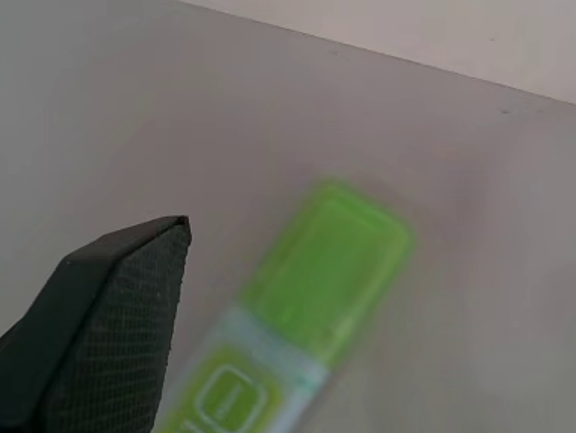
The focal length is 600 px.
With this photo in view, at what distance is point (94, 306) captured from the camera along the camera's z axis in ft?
0.227

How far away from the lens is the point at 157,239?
90 millimetres

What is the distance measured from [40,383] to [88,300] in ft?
0.038

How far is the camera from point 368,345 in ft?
0.475

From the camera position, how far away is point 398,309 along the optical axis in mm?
145

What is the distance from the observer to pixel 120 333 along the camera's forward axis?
0.075 meters

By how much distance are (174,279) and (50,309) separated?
30 millimetres

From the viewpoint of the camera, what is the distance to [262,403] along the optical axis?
146 mm

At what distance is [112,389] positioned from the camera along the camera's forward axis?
2.86 inches

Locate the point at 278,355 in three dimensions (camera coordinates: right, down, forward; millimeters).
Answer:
(-2, 34, 148)

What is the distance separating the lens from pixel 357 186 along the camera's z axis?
0.514 ft

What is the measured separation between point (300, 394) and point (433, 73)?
9.5 centimetres

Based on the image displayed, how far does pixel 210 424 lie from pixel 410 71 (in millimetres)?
108

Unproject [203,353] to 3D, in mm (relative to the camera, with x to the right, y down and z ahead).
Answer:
(-20, 33, 151)

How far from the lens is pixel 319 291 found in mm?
150

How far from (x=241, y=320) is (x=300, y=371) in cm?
1.9

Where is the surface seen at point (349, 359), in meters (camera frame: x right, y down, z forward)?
(0.015, 0.034, 0.145)

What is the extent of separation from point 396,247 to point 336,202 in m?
0.020
